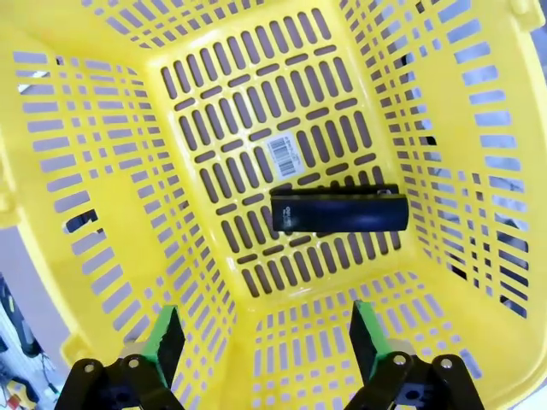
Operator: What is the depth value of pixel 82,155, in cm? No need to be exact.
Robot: About 16 cm from the camera.
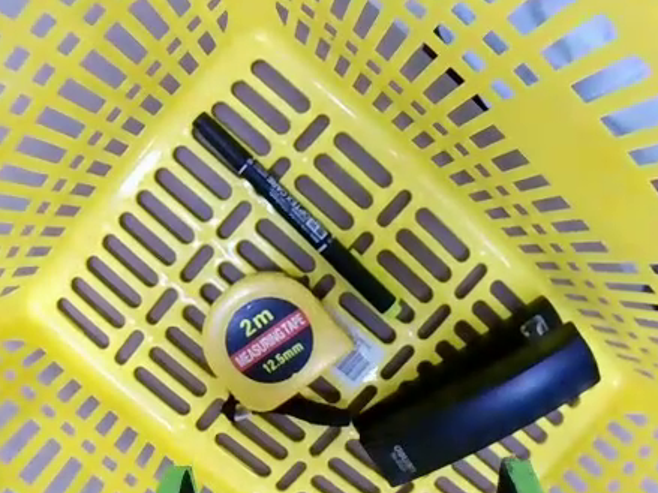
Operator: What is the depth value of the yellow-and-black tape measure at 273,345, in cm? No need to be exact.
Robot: About 24 cm from the camera.
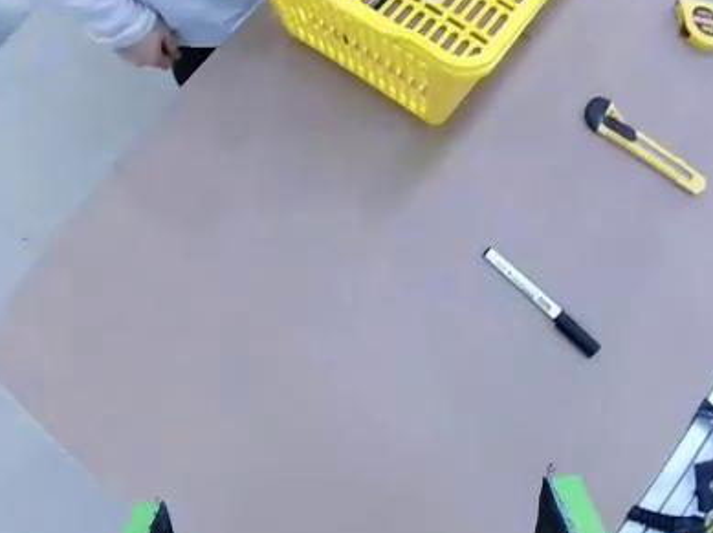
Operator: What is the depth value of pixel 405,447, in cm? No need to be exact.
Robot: About 57 cm from the camera.
